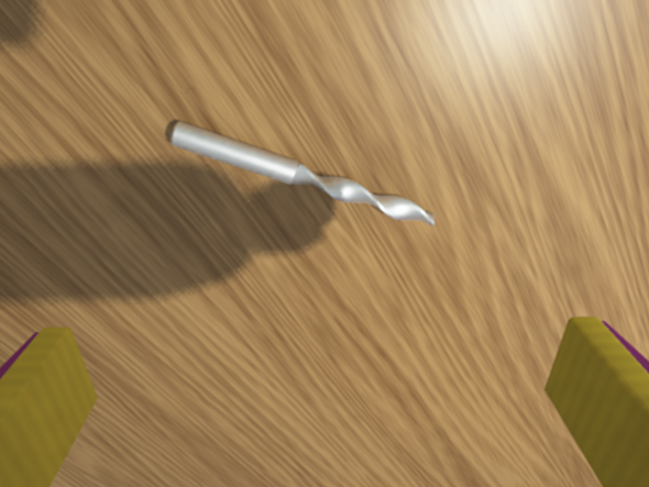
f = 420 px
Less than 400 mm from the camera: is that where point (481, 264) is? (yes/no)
yes
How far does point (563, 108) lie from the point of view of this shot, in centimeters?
around 16.5 cm
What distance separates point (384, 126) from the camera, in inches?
around 6.6 in
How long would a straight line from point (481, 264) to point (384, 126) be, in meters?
around 0.082 m
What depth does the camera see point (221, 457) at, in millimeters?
around 274 mm
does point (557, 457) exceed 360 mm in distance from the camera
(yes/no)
no
